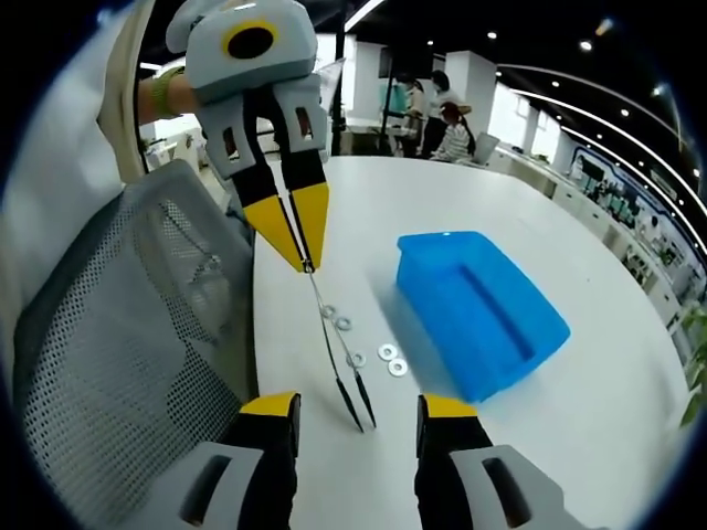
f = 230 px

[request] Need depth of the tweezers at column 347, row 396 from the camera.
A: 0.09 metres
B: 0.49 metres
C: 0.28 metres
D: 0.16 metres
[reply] D
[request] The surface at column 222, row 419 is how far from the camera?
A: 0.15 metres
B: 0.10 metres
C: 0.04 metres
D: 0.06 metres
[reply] A
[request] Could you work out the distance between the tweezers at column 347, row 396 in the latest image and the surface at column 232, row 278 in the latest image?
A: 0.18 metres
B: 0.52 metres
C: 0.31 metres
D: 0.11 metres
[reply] A
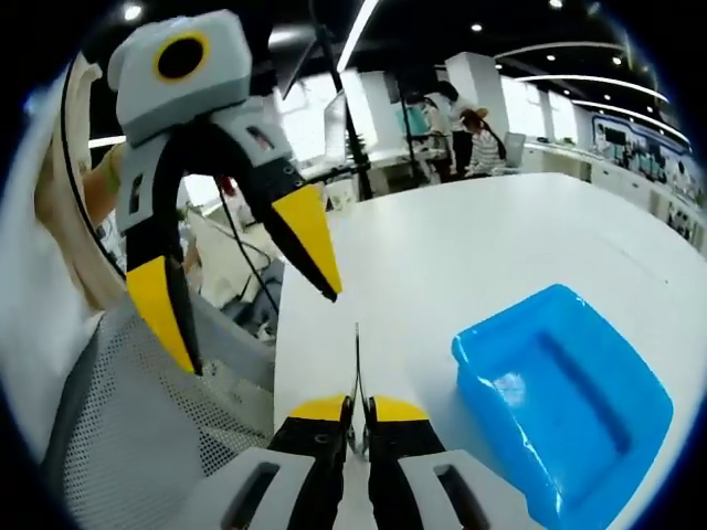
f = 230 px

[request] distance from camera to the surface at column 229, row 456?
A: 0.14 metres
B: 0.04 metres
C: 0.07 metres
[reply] A
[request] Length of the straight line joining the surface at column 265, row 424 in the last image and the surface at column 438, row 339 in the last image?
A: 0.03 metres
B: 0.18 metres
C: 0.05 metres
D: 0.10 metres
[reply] B
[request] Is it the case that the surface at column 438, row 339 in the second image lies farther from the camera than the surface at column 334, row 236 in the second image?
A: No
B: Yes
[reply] A
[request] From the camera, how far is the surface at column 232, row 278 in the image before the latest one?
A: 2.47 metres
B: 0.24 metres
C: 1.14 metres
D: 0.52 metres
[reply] B
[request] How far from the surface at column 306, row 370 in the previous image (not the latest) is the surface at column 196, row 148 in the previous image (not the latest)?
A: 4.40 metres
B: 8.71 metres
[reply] A
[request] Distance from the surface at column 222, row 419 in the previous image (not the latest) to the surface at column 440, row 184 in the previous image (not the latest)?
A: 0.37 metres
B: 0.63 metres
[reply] B
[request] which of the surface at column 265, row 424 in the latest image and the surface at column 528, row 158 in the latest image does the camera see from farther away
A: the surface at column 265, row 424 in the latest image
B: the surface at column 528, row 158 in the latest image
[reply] B
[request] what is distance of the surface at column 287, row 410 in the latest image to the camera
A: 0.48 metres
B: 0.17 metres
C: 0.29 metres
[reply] B
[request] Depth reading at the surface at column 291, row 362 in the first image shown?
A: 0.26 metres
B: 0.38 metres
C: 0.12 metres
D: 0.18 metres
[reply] D
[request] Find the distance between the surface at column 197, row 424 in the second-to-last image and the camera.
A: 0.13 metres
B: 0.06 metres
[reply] A
